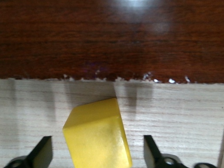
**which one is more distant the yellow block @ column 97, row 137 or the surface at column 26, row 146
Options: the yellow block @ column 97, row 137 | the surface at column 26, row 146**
the surface at column 26, row 146

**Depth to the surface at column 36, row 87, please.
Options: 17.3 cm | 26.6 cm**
17.3 cm

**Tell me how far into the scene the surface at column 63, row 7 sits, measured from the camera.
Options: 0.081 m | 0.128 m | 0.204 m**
0.081 m

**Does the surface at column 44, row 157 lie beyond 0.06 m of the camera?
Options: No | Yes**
Yes

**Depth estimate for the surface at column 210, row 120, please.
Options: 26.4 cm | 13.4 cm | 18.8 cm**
18.8 cm

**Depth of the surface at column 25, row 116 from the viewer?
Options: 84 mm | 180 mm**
180 mm

